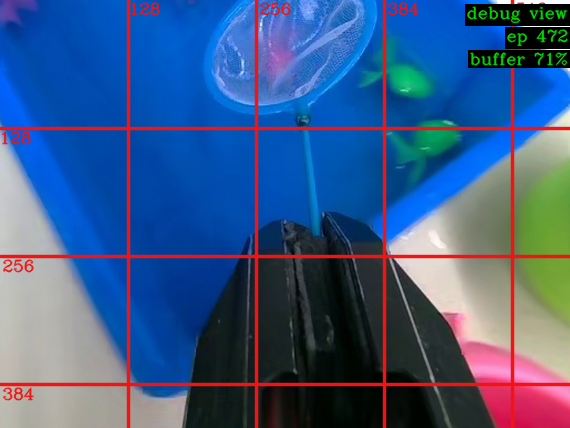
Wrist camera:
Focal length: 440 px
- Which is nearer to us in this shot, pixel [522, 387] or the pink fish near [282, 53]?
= pixel [522, 387]
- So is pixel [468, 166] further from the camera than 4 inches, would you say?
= yes
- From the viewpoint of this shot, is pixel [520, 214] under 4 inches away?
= no
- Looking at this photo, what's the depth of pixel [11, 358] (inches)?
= 7.6
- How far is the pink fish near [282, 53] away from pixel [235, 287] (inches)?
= 5.5
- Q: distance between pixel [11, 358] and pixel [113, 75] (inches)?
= 5.6
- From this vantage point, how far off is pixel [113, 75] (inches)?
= 8.9
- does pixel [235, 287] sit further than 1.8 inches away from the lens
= yes
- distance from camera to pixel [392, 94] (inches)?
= 8.9
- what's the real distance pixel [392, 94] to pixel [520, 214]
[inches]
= 3.4
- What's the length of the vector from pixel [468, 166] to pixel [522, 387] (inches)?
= 3.0
